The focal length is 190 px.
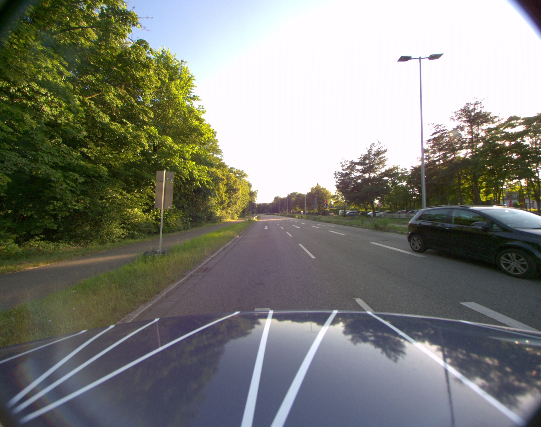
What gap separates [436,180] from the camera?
1529 inches

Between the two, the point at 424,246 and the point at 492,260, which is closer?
the point at 492,260

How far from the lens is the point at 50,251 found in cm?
726

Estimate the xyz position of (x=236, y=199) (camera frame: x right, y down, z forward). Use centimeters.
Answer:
(-691, -319, 3718)

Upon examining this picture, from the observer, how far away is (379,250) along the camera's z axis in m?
7.76

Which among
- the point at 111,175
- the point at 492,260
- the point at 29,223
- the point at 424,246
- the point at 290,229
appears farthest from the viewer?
the point at 290,229

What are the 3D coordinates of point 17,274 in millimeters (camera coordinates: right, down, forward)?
(-6608, 1534, 4945)

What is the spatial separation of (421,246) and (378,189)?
103 ft

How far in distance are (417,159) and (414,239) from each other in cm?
5002

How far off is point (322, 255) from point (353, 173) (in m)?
35.8

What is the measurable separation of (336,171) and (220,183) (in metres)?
22.7

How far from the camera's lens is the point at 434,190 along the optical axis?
41386mm

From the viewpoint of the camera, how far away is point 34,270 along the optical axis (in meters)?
5.26

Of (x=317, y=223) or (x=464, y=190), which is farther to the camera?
(x=464, y=190)

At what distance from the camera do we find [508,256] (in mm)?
4050

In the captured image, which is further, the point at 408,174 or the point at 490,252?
the point at 408,174

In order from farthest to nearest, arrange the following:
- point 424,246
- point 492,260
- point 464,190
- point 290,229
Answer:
point 464,190, point 290,229, point 424,246, point 492,260

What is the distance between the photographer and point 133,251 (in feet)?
26.9

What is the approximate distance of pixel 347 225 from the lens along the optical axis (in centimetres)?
1907

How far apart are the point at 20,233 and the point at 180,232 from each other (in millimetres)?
8543

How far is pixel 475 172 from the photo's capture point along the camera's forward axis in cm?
3190

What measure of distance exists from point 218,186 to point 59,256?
21876 millimetres

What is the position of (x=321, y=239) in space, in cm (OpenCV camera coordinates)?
(299, 141, 1146)
